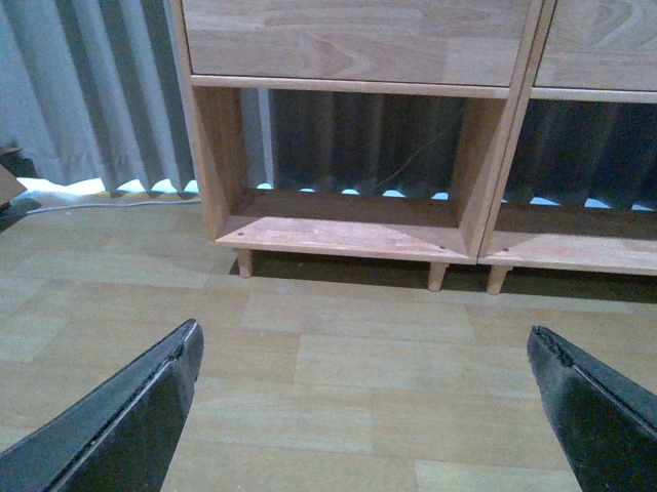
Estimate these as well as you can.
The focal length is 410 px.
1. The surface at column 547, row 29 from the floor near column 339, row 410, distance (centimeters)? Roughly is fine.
72 cm.
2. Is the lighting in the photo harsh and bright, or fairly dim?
Fairly dim
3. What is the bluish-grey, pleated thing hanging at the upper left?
It is a curtain.
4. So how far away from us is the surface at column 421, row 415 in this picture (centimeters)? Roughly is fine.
70 cm.
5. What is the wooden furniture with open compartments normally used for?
Storing or displaying things
